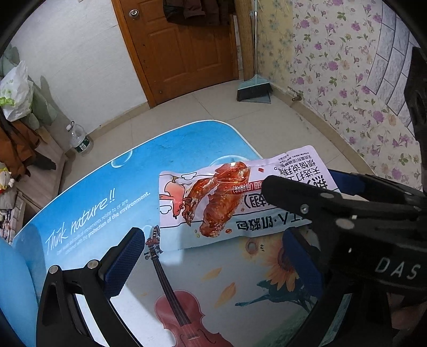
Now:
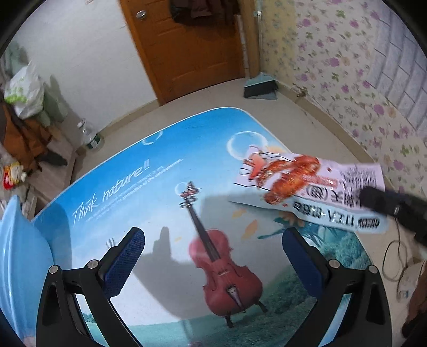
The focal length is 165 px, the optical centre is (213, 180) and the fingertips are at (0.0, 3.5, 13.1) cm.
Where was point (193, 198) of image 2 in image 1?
[158, 248]
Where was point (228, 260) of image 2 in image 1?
[198, 325]
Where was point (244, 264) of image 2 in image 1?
[217, 331]
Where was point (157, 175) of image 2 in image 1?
[122, 212]
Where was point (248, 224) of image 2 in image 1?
[225, 288]
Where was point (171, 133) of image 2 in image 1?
[141, 155]
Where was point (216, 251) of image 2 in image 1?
[185, 315]
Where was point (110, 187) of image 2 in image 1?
[77, 218]
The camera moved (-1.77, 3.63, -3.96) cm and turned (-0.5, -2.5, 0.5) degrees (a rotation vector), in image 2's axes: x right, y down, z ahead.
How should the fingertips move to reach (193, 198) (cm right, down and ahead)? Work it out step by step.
Same point in image 1: (158, 248)
Lens distortion: too large to triangulate
Depth ≈ 16.0 cm
Right of the camera = (x − centre x) × depth / focal length = (193 − 213) × 16.0 / 165 = -1.9 cm
Down from the camera = (y − centre y) × depth / focal length = (198 − 180) × 16.0 / 165 = 1.7 cm
From the fingertips = (right, down, depth) − fingertips = (-1.9, 1.7, 16.0) − (0.0, 3.5, 13.1) = (-1.9, -1.8, 2.9) cm
Would closing now pinch that exact spot? no
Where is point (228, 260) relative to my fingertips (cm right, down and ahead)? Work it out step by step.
Same point in image 1: (198, 325)
Lens distortion: too large to triangulate
Depth ≈ 12.2 cm
Right of the camera ≈ 1.2 cm
Down from the camera ≈ 6.5 cm
From the fingertips = (right, down, depth) − fingertips = (1.2, 6.5, 12.2) − (0.0, 3.5, 13.1) = (1.2, 3.0, -0.9) cm
Would closing now pinch that exact spot? no
